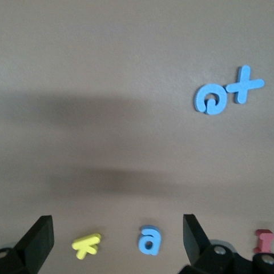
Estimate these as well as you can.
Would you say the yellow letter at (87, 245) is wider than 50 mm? no
